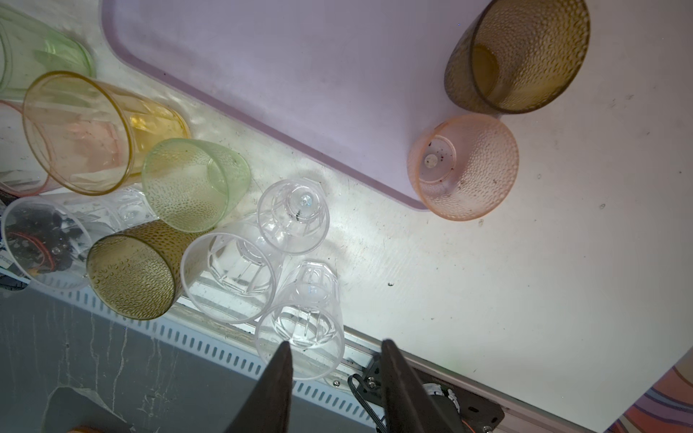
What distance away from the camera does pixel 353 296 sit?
1.014 feet

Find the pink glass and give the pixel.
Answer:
[465,169]

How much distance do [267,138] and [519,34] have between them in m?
0.23

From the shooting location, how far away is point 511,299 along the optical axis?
0.979ft

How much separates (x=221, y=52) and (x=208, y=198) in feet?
0.47

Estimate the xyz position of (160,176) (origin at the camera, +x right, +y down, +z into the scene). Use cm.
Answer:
(-14.6, -3.1, 20.3)

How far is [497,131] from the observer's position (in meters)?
0.17

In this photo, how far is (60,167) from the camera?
19.4 centimetres

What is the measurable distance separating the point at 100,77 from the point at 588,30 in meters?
0.42

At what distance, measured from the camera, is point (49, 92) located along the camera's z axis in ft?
0.58

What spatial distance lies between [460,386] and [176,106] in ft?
1.60

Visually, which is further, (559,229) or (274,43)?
(559,229)

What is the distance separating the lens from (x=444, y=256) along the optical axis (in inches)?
11.32

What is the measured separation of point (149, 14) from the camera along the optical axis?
235 mm

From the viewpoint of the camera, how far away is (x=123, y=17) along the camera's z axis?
0.776 ft

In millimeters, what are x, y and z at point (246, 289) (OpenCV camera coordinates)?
(-115, 88, 313)

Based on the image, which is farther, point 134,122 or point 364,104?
point 364,104

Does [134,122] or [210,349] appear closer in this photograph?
[134,122]
